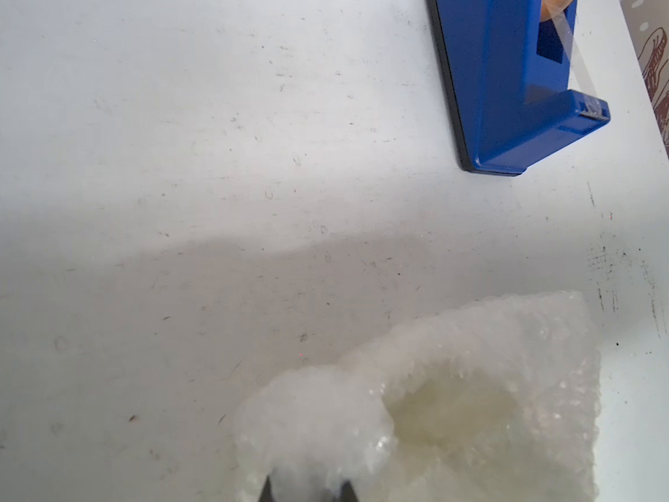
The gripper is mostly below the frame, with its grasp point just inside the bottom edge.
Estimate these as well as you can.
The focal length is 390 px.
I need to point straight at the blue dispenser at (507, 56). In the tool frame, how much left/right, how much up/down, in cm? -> Right 12 centimeters, then up 9 centimeters.
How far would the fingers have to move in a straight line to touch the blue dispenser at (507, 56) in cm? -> Roughly 24 centimeters.
